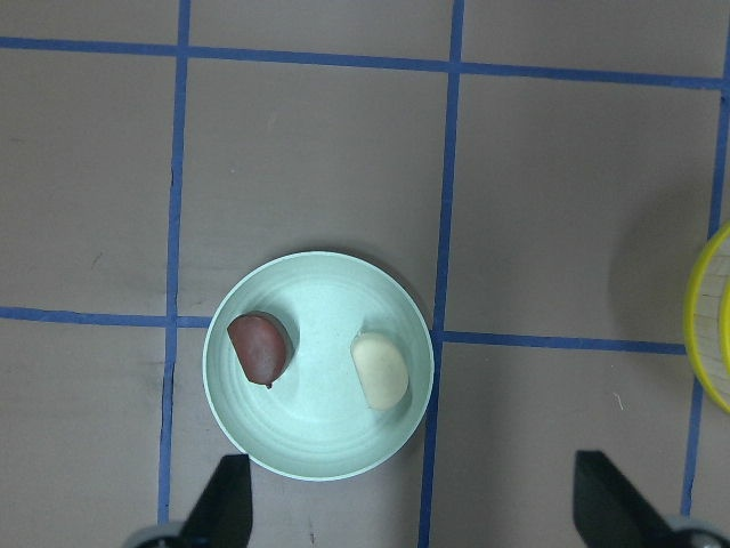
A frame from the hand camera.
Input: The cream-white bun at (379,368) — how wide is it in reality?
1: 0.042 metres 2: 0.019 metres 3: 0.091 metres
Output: 1
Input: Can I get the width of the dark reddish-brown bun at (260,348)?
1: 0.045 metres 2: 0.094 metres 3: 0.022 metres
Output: 1
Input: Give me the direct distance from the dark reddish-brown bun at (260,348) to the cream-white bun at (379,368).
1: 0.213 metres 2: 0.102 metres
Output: 2
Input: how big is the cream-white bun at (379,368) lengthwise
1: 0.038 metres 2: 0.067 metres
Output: 2
